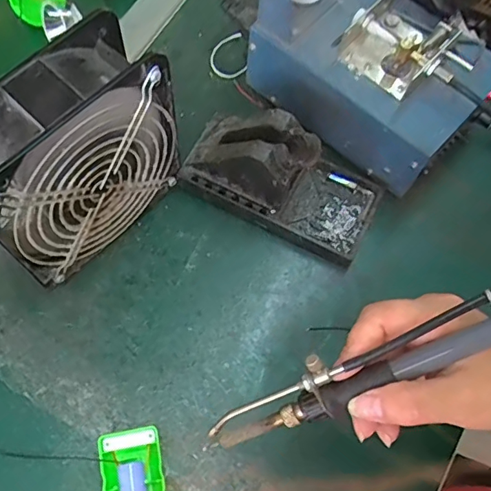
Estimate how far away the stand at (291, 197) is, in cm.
39.5
